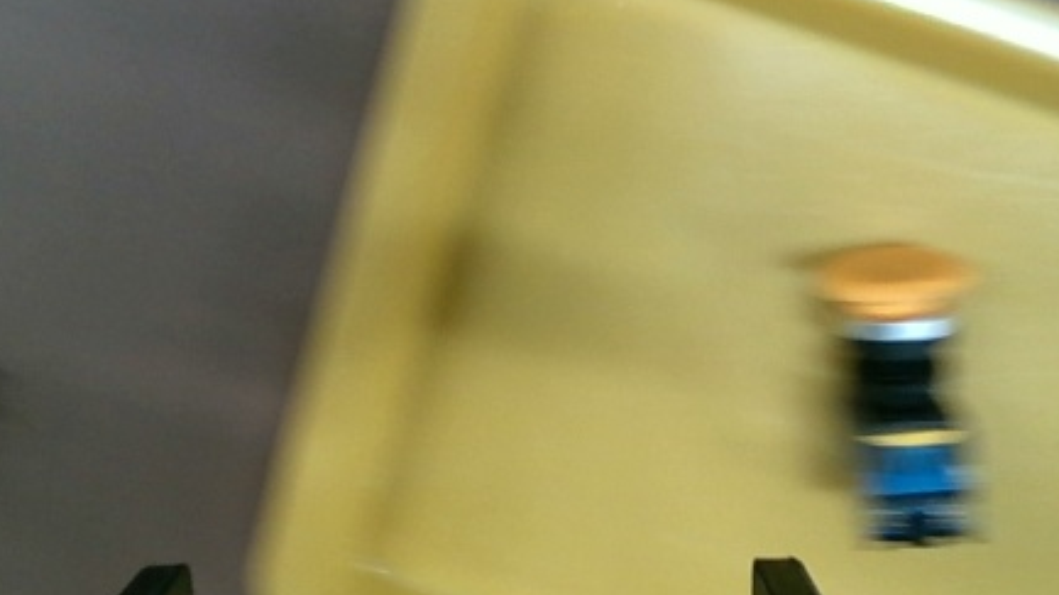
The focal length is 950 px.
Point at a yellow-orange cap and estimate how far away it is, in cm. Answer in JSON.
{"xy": [881, 282], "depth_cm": 26.1}
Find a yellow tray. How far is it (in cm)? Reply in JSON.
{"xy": [664, 91], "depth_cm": 27.3}
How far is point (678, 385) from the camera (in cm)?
29.5
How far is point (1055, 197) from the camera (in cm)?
26.7
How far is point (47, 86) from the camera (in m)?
0.296
